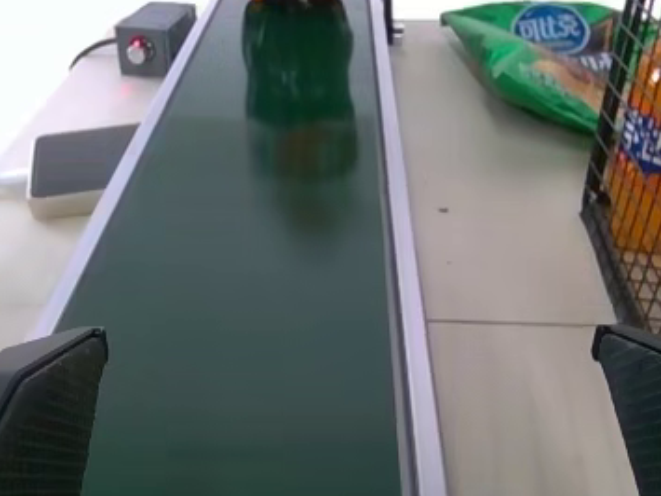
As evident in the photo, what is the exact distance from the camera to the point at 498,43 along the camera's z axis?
0.462m

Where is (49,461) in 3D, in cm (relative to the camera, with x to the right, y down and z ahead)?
(-3.1, 2.3, 7.8)

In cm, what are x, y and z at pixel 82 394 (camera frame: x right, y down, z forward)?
(-3.1, 1.8, 9.0)

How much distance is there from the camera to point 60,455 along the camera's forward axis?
0.267ft

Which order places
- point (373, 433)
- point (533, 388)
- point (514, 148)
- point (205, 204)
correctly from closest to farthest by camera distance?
point (373, 433) < point (205, 204) < point (533, 388) < point (514, 148)

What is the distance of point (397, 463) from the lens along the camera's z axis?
142 mm

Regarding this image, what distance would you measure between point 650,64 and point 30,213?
0.969ft

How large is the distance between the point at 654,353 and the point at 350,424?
0.073 meters

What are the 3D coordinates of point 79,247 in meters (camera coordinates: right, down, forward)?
(-0.070, 0.000, 0.203)

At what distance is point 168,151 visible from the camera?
0.257 metres

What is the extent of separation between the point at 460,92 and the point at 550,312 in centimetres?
23.0

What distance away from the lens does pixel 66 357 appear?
86 mm

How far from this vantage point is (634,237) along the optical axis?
331 millimetres

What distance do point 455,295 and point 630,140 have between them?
0.097 meters

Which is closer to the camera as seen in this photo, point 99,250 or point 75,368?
point 75,368

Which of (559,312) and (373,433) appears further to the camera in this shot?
(559,312)

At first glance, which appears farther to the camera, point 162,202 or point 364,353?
point 162,202

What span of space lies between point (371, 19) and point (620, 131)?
14.4cm

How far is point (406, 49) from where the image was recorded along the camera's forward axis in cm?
55.7

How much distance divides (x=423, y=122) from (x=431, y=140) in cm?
2.4

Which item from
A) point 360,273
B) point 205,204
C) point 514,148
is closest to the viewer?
point 360,273

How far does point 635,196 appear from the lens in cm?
32.2

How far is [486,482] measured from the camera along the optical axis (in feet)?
0.756
